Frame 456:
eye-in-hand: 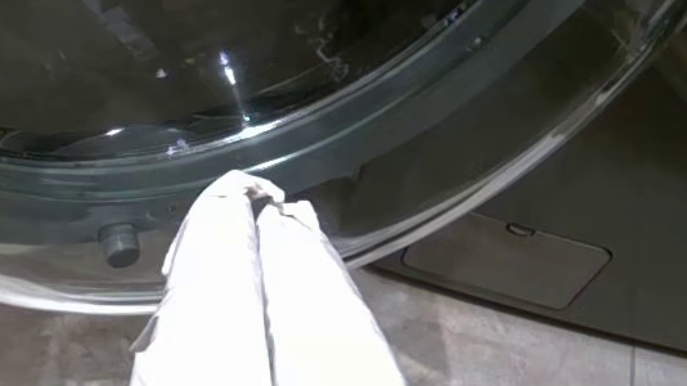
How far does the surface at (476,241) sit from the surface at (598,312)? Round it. 0.14 meters.
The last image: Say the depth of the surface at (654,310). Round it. 0.81 meters.
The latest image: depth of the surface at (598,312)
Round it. 0.82 meters.
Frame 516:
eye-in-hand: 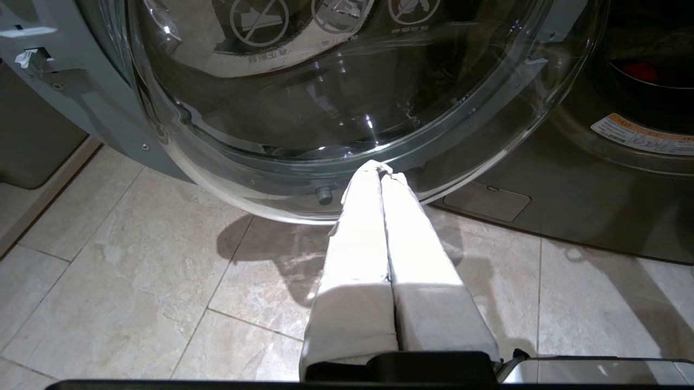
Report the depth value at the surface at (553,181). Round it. 0.65 meters.
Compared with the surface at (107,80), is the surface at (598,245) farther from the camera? Yes.
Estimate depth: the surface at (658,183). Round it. 0.58 meters.
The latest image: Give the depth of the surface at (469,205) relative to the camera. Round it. 0.78 meters.
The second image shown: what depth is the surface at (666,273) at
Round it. 0.76 meters.
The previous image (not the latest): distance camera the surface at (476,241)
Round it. 0.78 meters.
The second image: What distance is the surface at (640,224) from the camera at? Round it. 0.68 meters.
